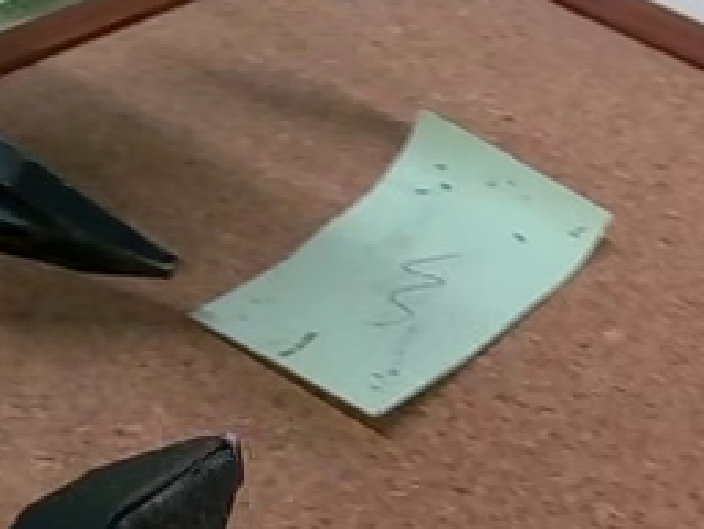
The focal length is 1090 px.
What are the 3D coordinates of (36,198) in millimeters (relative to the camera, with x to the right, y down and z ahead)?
(-56, -11, 206)

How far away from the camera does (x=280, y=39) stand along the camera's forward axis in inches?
12.32

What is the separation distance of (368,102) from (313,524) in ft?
0.44

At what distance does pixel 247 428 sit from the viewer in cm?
19.7

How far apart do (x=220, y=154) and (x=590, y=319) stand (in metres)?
0.10

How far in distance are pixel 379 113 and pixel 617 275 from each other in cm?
8.5

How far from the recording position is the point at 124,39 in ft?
1.05

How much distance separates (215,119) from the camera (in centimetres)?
28.2

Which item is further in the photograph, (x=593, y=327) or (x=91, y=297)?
(x=91, y=297)

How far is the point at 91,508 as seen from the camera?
8.1 centimetres

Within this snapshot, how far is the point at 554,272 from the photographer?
223mm

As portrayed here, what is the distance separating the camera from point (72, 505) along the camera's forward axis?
0.269 ft

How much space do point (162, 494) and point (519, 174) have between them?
6.78 inches

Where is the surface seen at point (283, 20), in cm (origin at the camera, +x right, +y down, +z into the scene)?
(-1.9, -6.9, 32.2)

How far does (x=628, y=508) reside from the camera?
174 millimetres

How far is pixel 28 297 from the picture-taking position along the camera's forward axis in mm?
232

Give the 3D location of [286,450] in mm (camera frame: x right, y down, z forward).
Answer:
(-11, 33, 192)

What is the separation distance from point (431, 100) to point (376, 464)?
0.12m

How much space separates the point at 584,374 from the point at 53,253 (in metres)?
0.10
